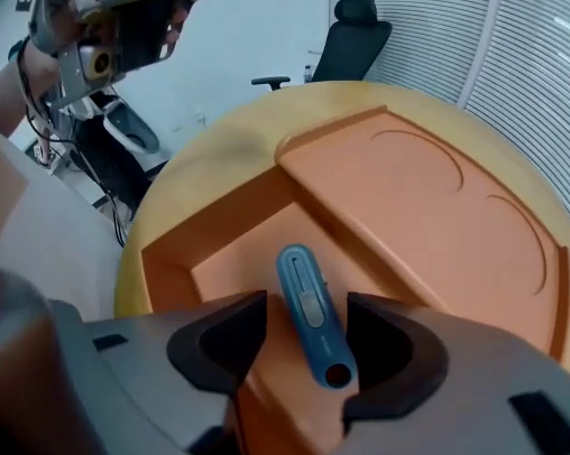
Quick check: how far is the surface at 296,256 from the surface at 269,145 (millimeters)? 205 mm
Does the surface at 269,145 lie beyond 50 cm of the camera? no
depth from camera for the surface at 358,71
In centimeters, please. 53.2 cm
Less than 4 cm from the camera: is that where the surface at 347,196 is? no
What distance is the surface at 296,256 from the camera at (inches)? 4.3 in
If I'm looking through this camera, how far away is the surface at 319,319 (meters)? 0.091 m
